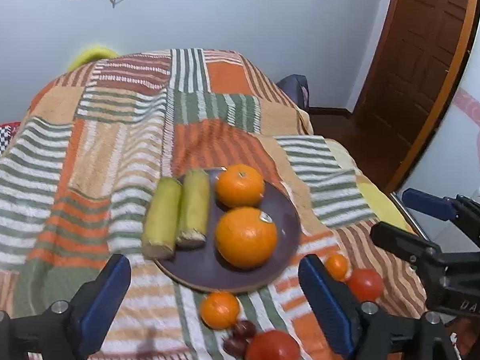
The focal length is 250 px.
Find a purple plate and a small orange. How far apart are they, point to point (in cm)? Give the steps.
Purple plate: at (200, 269), depth ≈ 25.7 cm
Small orange: at (240, 186), depth ≈ 30.6 cm
Gap in the image plane ≈ 10.2 cm
Depth gap = 30.6 - 25.7 = 4.9 cm
Distance = √(gap in the image plane² + depth gap²) = √(10.2² + 4.9²) = 11.3 cm
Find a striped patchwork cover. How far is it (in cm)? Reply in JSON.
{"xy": [62, 201], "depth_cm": 27.6}
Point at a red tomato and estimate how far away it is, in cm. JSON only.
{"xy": [364, 282], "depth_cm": 22.7}
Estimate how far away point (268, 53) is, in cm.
141.3
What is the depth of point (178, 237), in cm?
25.9
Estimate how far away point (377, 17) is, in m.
1.35
